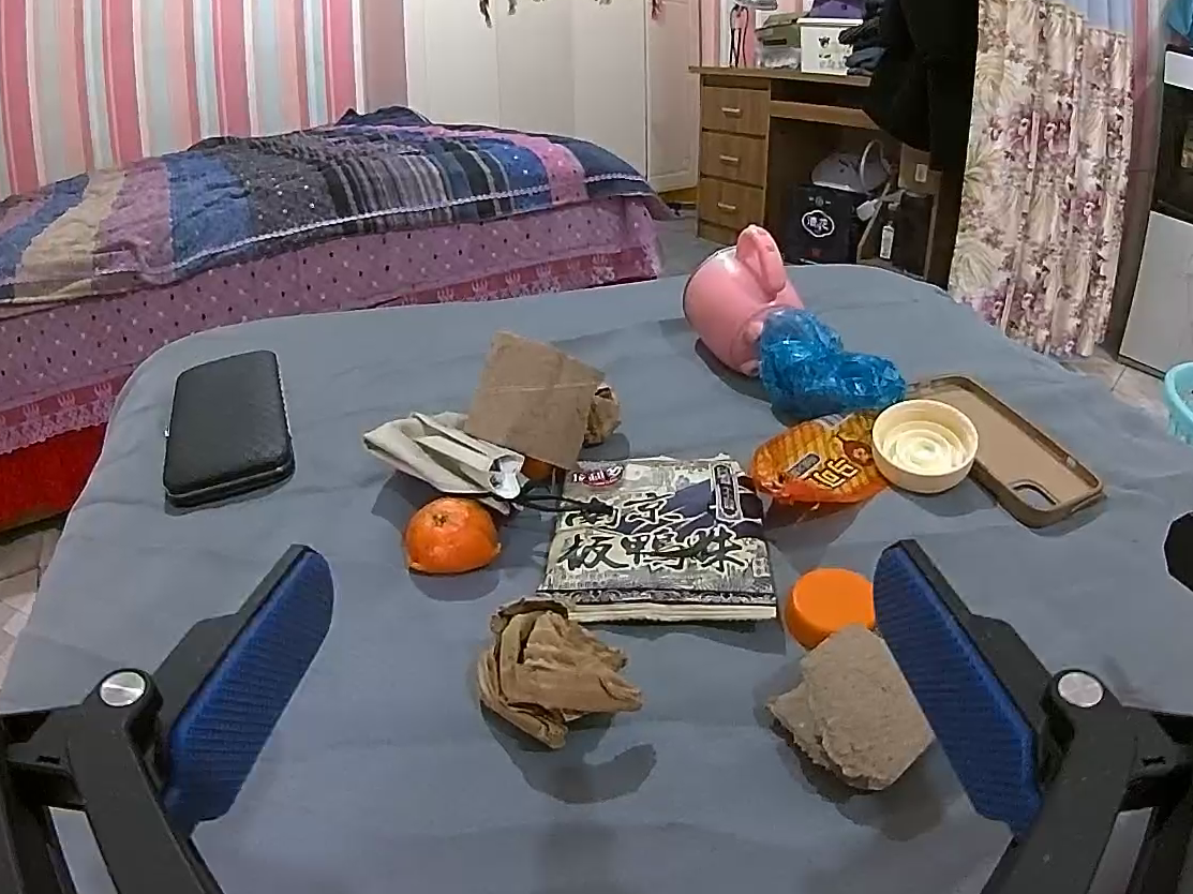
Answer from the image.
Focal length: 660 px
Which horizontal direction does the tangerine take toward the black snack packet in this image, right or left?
right
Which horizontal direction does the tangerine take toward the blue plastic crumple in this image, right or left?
right
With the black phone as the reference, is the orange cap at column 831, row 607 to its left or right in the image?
right
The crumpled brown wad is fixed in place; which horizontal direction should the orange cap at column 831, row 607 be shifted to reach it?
left
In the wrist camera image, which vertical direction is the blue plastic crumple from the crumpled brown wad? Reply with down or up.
up
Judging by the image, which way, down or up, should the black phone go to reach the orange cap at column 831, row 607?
down
